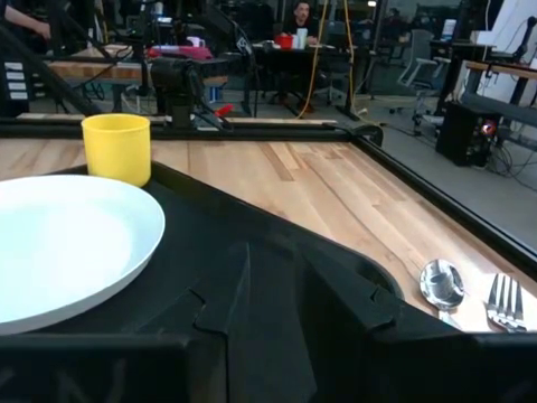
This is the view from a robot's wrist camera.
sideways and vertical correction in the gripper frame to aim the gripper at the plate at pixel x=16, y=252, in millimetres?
left: 240 mm; down: 120 mm
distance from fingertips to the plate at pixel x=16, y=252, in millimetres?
about 350 mm
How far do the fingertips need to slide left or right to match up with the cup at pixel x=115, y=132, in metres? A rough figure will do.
left: 0.17 m
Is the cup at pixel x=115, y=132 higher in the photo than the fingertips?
yes
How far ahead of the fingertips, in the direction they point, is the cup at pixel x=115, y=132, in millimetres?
about 361 mm
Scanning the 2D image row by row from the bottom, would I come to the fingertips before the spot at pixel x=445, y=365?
no
